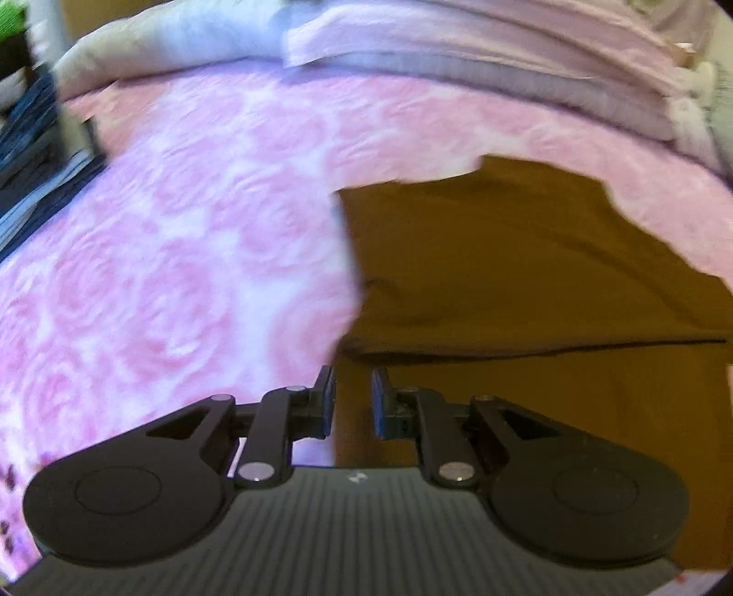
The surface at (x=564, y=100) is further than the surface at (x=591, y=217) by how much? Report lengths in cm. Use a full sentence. Compared with the surface at (x=591, y=217), the surface at (x=564, y=100) is farther from the lens by 14.4 centimetres.
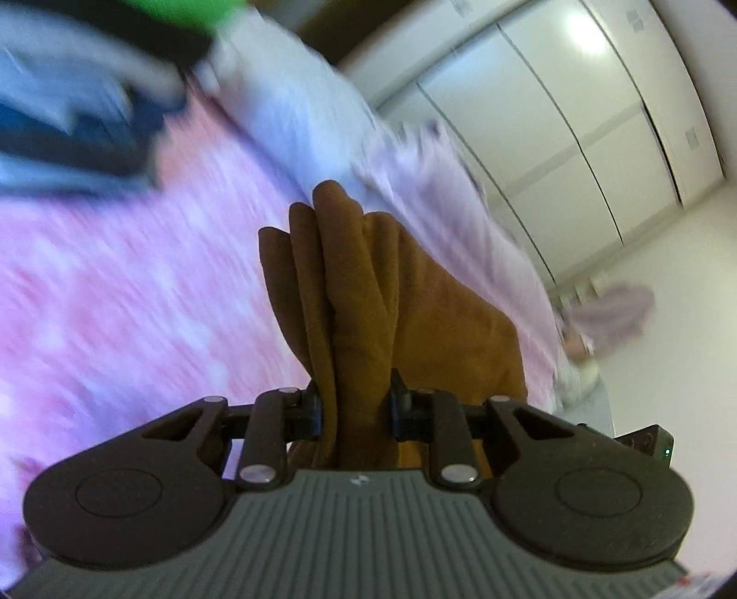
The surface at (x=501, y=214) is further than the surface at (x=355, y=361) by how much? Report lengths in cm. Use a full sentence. Compared with the surface at (x=355, y=361), the surface at (x=501, y=214) is farther from the lens by 190.7 centimetres.
